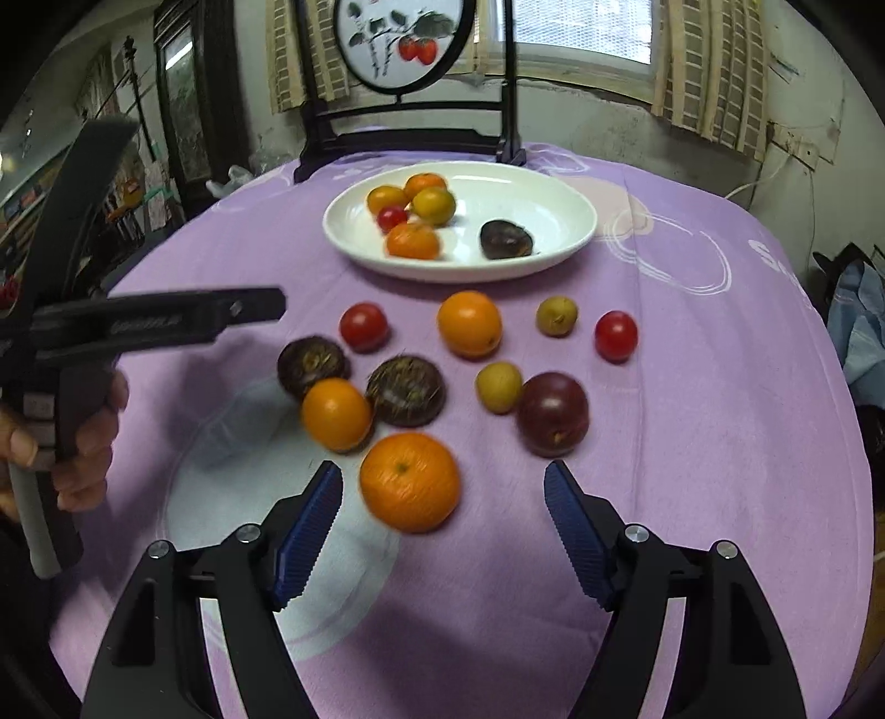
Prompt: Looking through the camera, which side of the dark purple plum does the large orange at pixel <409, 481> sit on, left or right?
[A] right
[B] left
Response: B

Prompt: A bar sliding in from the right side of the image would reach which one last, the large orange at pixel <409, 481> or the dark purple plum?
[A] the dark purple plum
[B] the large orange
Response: B

